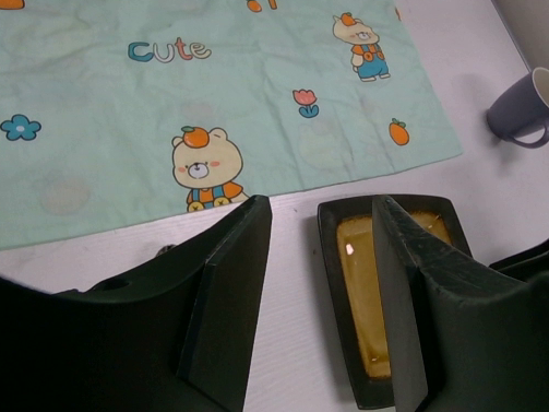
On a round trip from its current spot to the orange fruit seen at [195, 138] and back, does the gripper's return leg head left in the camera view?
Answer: no
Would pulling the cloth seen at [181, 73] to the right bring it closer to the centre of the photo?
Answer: yes
